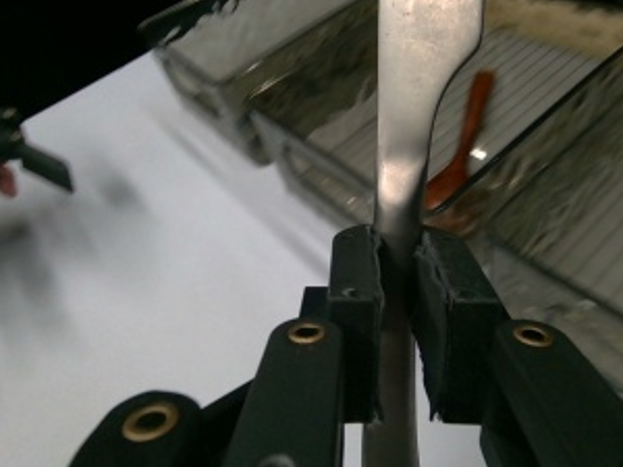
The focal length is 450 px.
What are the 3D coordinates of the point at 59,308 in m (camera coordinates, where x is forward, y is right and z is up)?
(0.323, -0.171, -0.051)

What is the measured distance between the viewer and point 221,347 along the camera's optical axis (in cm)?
26.3

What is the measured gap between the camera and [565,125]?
212 mm

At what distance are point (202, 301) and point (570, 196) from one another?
0.728 ft

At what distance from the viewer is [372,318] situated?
0.071m

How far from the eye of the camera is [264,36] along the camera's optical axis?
1.508ft

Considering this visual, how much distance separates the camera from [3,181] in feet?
1.069

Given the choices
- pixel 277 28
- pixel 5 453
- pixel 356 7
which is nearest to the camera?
pixel 5 453

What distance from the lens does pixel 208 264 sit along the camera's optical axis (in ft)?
1.007

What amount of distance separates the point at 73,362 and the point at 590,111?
0.329 metres

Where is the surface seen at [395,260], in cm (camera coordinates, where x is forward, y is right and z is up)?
(9.5, 1.8, -0.6)

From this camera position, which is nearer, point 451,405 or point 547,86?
point 451,405

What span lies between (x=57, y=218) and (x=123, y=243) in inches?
3.39

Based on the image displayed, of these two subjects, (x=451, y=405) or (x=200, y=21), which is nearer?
(x=451, y=405)

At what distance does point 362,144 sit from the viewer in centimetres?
33.8

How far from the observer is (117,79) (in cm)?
52.7

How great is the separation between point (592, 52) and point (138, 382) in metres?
0.393
